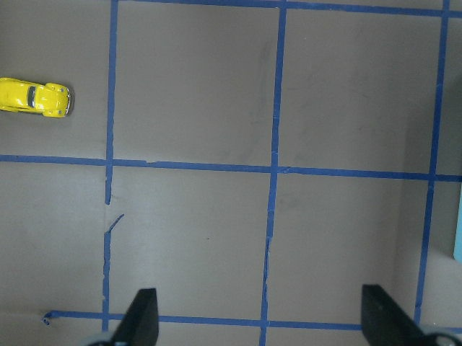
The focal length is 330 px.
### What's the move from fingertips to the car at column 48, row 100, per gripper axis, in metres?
Shift 0.271 meters to the left, 0.131 meters up and 0.320 meters forward.

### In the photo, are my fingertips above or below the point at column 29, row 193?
In the photo, the fingertips are below the point at column 29, row 193.

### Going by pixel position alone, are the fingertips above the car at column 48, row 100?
No.

